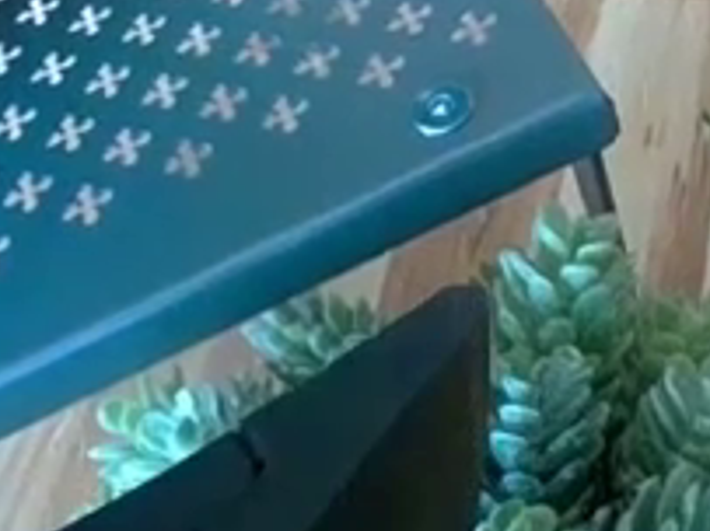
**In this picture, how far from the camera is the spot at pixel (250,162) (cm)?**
18.6 cm

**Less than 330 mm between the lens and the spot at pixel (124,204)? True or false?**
true

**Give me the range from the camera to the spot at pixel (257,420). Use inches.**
3.2 in

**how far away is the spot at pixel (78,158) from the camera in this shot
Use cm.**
19.7 cm

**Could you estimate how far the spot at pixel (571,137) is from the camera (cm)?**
17.5 cm

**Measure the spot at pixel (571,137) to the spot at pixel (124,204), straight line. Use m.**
0.071 m

